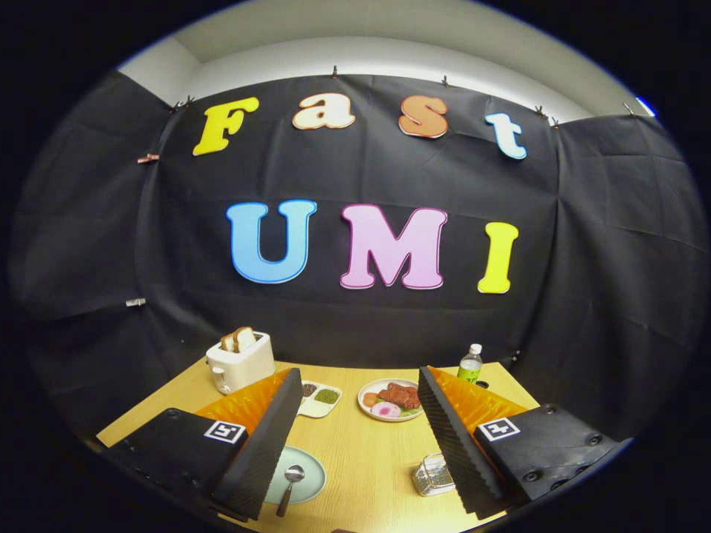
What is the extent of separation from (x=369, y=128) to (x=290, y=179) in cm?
36.4

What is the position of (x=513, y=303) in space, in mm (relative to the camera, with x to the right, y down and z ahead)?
(643, 169, 828)

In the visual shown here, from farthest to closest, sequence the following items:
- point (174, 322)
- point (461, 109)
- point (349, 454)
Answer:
point (174, 322), point (461, 109), point (349, 454)

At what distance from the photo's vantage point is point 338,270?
2.696ft

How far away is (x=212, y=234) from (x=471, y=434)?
0.984 metres

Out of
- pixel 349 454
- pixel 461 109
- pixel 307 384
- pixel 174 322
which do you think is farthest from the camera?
pixel 174 322

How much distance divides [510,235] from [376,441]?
35.63 inches

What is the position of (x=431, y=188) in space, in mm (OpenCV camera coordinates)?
(263, -317, 785)

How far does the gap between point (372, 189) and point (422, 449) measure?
87.7 centimetres

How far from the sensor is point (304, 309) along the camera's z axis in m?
0.841

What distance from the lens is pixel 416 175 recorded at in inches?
30.71

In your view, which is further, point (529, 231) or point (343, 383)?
point (529, 231)

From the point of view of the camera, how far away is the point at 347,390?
25.70 inches

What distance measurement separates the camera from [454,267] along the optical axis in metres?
0.815

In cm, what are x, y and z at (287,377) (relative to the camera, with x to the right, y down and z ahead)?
(-4.0, 7.4, 12.5)

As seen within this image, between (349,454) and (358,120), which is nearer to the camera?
(349,454)

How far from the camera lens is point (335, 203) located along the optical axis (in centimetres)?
79.6

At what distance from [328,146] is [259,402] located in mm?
889

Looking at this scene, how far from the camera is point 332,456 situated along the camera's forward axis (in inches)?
14.21

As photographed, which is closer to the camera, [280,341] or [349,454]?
[349,454]

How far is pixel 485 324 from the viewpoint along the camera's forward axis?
83.9cm

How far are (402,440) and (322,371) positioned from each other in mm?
428

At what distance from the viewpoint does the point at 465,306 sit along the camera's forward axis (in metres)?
0.831
